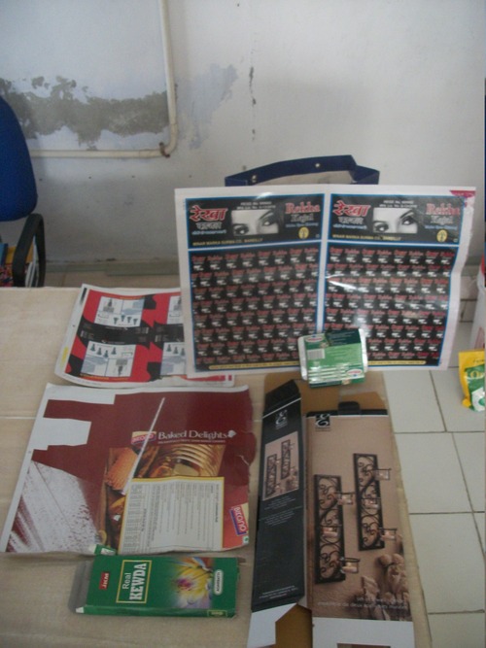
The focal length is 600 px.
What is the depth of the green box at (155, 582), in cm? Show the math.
Opposite edges: (72, 586), (237, 589)
Physical size ≈ 24.0 cm
Size in the image = √((237 − 72)² + (589 − 586)²) = 165 px
Distance = focal length × physical size ÷ size in the image = 600 × 24.0 ÷ 165 = 87.3 cm
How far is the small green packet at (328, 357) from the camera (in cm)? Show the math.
Opposite edges: (299, 358), (367, 358)
Physical size ≈ 13.3 cm
Size in the image = 367 − 299 = 68 px
Distance = focal length × physical size ÷ size in the image = 600 × 13.3 ÷ 68 = 117.4 cm
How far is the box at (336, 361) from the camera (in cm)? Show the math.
Opposite edges: (298, 356), (367, 356)
Physical size ≈ 13.3 cm
Size in the image = 367 − 298 = 69 px
Distance = focal length × physical size ÷ size in the image = 600 × 13.3 ÷ 69 = 115.7 cm
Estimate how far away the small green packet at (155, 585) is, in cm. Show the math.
Opposite edges: (75, 584), (237, 586)
Physical size ≈ 23.7 cm
Size in the image = √((237 − 75)² + (586 − 584)²) = 162 px
Distance = focal length × physical size ÷ size in the image = 600 × 23.7 ÷ 162 = 87.8 cm
